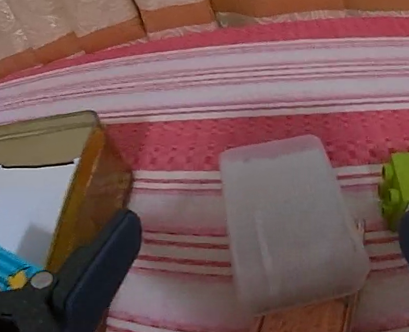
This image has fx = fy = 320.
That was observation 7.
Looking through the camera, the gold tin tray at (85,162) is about 16.8 centimetres away.
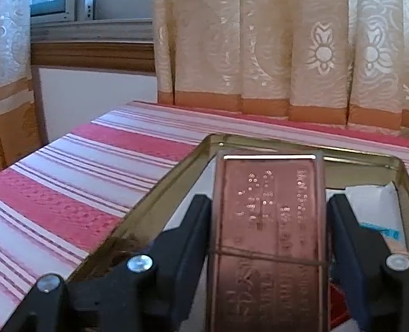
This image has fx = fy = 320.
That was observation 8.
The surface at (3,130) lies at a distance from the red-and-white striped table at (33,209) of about 54.5 centimetres.
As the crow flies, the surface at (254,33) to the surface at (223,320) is 44.4 centimetres.
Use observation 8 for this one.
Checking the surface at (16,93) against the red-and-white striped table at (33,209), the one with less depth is the red-and-white striped table at (33,209).
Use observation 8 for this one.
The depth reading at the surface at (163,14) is 50.1 centimetres.
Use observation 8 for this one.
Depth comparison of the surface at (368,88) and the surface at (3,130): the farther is the surface at (3,130).
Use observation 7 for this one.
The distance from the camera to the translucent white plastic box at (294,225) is 12.7 centimetres.
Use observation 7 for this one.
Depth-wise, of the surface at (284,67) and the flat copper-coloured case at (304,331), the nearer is the flat copper-coloured case at (304,331).
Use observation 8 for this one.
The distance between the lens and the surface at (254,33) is 45.6 centimetres.
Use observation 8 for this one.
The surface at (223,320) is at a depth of 9.8 centimetres.
